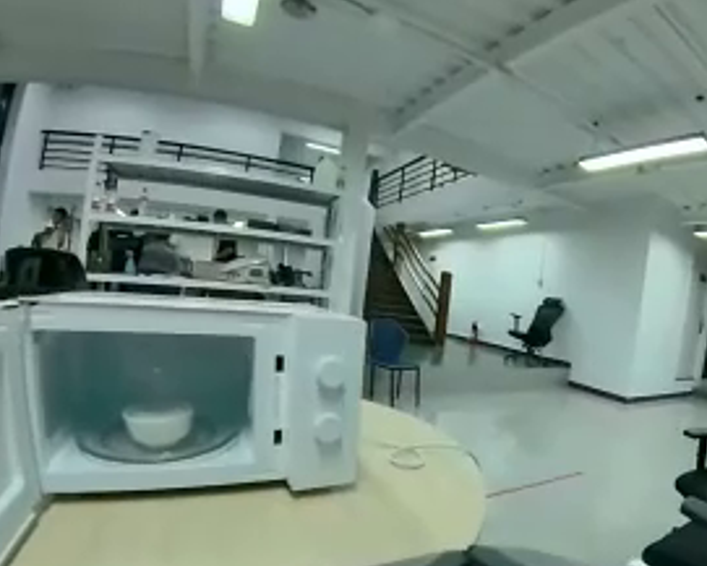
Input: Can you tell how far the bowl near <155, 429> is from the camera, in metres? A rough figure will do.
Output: The distance between the lens and the bowl near <155, 429> is 0.52 metres.
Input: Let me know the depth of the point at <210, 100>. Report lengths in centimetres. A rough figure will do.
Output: The distance between the lens and the point at <210, 100> is 356 centimetres.
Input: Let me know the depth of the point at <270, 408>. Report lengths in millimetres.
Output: The depth of the point at <270, 408> is 532 millimetres.
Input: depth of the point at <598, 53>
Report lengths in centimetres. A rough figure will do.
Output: From where the picture was taken, the point at <598, 53> is about 225 centimetres away.
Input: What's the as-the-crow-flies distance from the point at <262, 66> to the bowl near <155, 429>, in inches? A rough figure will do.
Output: A string stretched from the point at <262, 66> to the bowl near <155, 429> would measure 142 inches.
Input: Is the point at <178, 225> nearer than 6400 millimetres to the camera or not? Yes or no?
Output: Yes
